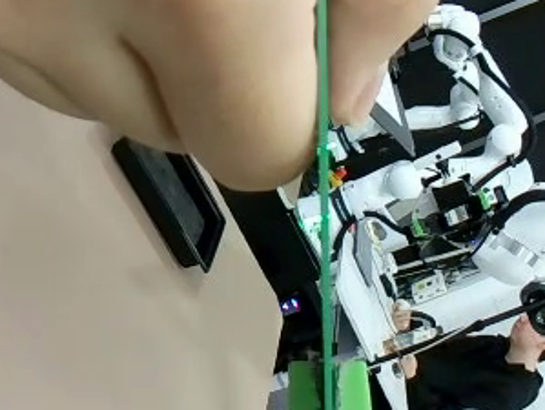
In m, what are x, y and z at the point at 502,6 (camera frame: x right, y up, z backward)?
(1.576, 1.398, -4.261)

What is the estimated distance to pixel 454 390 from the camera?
9.078 ft

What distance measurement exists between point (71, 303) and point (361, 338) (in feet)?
5.34

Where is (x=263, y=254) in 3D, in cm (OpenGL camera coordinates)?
(-2.8, -14.7, -198.1)

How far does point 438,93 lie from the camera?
4.52 metres

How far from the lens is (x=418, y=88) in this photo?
453.4 cm

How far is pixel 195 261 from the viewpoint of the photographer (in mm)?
744

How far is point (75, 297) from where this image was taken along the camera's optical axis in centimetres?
53.4

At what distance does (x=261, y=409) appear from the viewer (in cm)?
79.2

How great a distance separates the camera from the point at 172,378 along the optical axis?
630 millimetres

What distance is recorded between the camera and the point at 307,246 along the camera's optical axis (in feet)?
6.21

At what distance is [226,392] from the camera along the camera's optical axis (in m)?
0.72

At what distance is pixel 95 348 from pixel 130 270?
0.409 feet

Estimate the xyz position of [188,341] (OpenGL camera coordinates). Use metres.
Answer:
(-0.091, -0.145, -0.691)

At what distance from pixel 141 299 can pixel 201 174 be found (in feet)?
0.91
